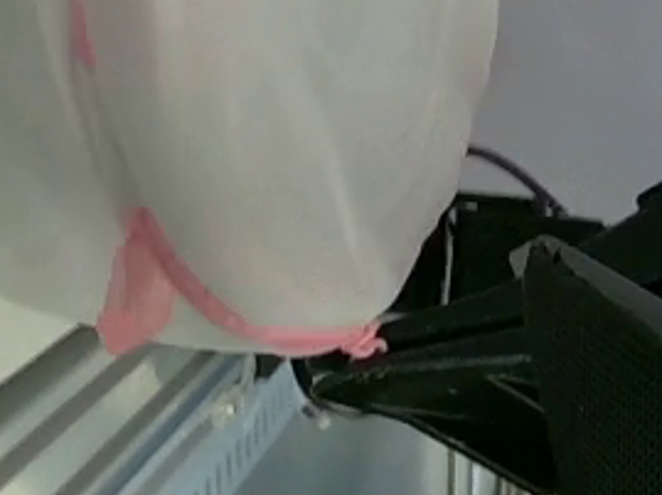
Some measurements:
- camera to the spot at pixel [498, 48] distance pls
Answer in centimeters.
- 79.2 cm or so.
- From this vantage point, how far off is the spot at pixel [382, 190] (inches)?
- It's roughly 8.2 in from the lens.
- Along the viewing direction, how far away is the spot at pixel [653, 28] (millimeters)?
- About 746 mm from the camera.
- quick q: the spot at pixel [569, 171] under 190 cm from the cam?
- yes
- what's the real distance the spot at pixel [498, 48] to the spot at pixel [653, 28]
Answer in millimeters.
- Around 118 mm, point to point.
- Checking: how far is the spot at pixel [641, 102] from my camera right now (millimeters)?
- Roughly 775 mm from the viewpoint.
